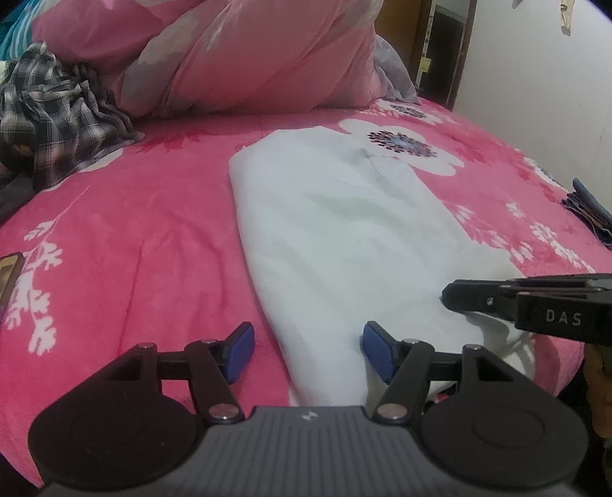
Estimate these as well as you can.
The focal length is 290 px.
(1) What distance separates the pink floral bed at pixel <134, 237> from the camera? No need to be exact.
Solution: 21 cm
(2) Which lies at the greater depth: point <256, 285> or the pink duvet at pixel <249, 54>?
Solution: The pink duvet at pixel <249, 54>
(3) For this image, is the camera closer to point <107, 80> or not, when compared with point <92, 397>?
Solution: No
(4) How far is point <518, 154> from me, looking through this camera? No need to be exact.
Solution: 67 cm
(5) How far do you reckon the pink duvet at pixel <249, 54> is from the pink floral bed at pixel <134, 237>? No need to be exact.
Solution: 37 cm
